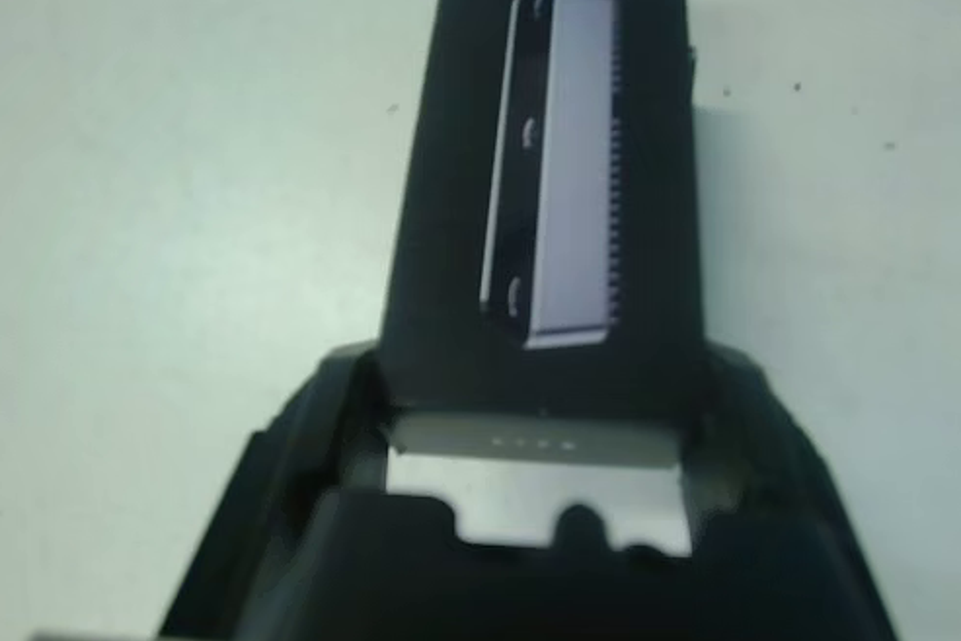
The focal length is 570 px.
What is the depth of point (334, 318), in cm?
17.2
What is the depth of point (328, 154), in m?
0.176
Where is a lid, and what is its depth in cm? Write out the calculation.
Pixel: (550, 221)
Edges: (407, 175), (695, 194)
Size in pixels = √((695 - 407)² + (194 - 175)²) = 289 px
Actual size ≈ 5.2 cm
Depth = focal length · actual size / size in pixels = 570 · 5.2 / 289 = 10.3 cm
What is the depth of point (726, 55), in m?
0.174
